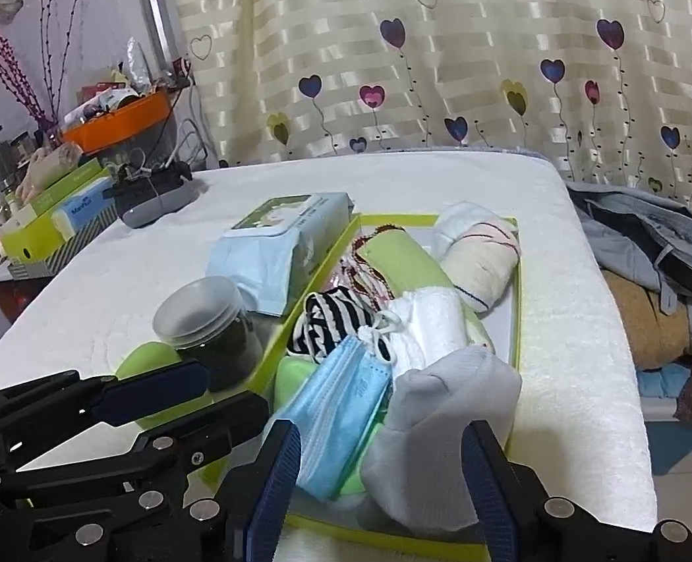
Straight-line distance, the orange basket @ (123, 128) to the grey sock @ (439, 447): 98.2 cm.
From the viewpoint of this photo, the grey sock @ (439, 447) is 14.4 cm away.
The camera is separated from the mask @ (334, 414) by 19.4 cm.
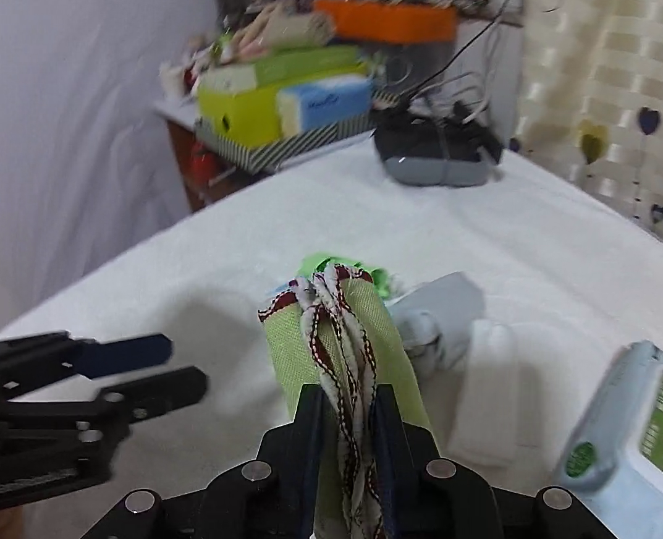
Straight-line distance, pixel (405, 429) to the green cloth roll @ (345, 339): 3.6 cm.
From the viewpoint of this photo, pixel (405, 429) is 9.1 cm away.
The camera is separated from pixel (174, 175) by 113.6 cm.
